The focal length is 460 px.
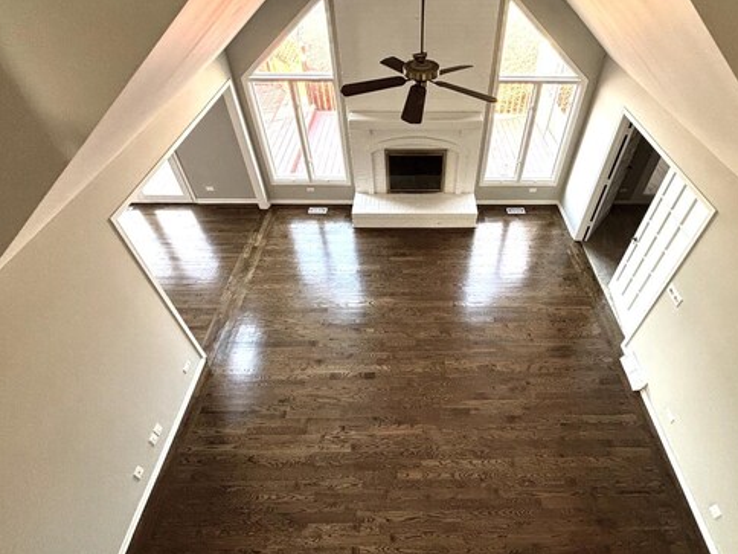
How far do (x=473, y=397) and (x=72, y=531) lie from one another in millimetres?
3252

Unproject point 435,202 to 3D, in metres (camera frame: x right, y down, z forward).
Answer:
(0.96, -1.08, 6.44)

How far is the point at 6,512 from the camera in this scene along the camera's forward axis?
285 centimetres

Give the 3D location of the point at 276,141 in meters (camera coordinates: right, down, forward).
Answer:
(-1.31, -1.99, 6.71)

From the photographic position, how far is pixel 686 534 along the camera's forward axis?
11.9 ft

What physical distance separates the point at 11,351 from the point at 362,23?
14.0 feet

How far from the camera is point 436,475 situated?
4122 millimetres

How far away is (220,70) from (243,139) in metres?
1.00

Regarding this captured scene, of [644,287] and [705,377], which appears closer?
[705,377]

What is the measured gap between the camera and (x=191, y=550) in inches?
155

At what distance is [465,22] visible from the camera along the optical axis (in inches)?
189

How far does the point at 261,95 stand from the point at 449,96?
242cm

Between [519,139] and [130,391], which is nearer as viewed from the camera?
[130,391]

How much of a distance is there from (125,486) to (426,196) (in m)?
4.66

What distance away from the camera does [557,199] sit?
6599mm

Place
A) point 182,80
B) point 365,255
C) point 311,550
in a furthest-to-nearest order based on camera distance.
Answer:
point 365,255 > point 311,550 > point 182,80

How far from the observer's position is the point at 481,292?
555 centimetres

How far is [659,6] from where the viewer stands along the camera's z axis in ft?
6.37

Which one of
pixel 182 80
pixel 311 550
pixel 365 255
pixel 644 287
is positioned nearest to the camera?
pixel 182 80

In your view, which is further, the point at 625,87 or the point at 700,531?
the point at 625,87

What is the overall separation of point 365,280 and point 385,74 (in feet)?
8.20

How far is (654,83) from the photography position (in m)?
3.02

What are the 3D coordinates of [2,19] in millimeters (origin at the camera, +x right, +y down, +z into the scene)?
(-1231, -878, 1629)
